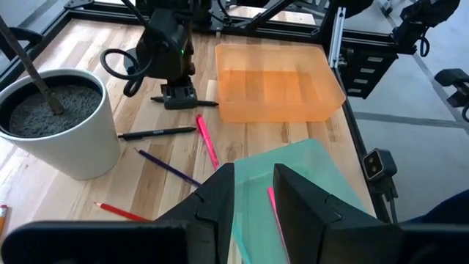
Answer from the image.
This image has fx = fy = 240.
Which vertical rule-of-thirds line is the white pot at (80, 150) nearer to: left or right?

left

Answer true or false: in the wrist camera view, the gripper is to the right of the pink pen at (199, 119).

true

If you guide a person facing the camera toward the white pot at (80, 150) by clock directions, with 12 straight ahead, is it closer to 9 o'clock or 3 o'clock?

3 o'clock

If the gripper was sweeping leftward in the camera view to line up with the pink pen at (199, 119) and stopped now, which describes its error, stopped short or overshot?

stopped short

